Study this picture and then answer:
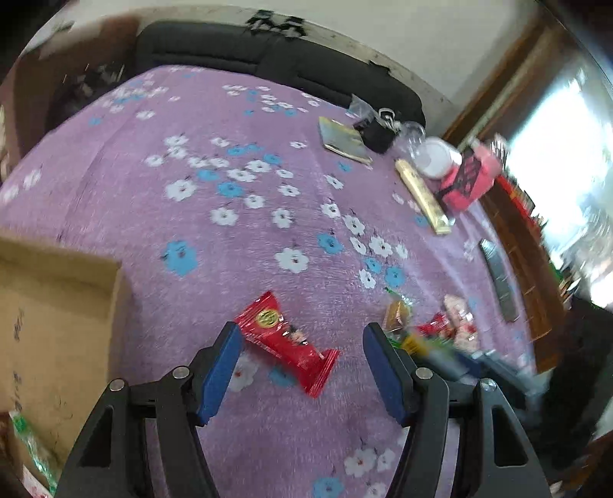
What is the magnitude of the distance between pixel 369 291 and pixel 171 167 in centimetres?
21.5

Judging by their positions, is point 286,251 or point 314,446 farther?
point 286,251

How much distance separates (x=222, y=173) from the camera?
0.205 metres

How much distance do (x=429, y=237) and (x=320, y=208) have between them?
0.567ft

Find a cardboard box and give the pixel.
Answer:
(58, 326)

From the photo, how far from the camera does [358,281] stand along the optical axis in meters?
0.199

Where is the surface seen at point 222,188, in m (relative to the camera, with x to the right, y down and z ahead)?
(-0.072, -0.068, 0.195)

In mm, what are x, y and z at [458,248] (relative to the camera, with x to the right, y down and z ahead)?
(247, -25, 316)

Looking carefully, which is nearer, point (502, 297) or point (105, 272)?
point (105, 272)

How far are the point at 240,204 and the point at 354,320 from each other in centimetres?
13.5

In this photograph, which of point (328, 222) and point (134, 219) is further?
point (328, 222)

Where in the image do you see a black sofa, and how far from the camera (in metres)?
[268, 65], 0.872 metres

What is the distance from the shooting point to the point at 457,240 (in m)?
0.331

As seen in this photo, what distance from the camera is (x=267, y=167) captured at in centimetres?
23.4

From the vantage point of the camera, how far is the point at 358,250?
21.8cm

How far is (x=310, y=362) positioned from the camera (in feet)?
0.436

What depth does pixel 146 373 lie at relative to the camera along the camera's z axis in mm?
104

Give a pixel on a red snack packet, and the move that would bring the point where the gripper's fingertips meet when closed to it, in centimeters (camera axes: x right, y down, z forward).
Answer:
(286, 339), offset (-1.0, 1.0, 0.4)

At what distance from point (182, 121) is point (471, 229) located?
0.524 m

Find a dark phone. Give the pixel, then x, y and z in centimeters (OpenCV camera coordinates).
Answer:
(498, 284), at (34.7, 3.5, 30.9)

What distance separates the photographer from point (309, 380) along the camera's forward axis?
0.428 ft
